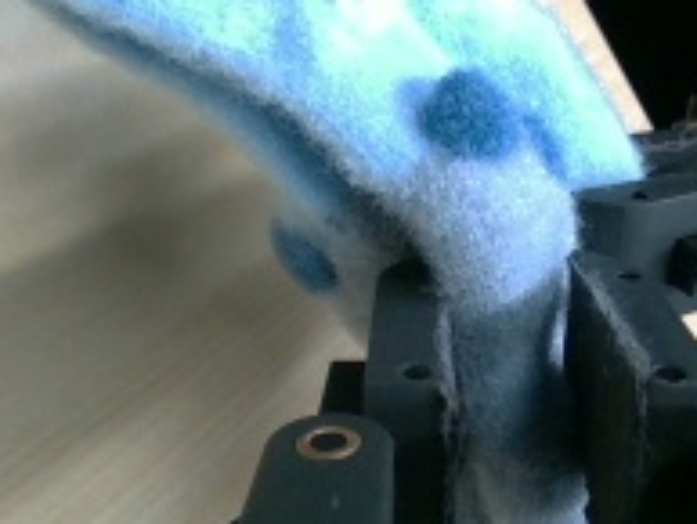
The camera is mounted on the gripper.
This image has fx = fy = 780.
Do you think pixel [554, 287] or pixel [250, 417] is closer to the camera?
1) pixel [554, 287]
2) pixel [250, 417]
=> 1) pixel [554, 287]
Measured from the camera, is pixel [204, 225] farther than pixel [554, 283]?
1) Yes
2) No
=> 1) Yes
Distance from pixel [554, 287] to pixel [250, 417]?
1) 22 centimetres
2) 13 centimetres
3) 8 centimetres
4) 37 centimetres
=> 3) 8 centimetres
Report the depth value at pixel [37, 157].
1) 11 centimetres
2) 7 centimetres
3) 15 centimetres
4) 5 centimetres
=> 3) 15 centimetres
Estimate depth: pixel [261, 428].
1) 16 centimetres
2) 24 centimetres
=> 1) 16 centimetres
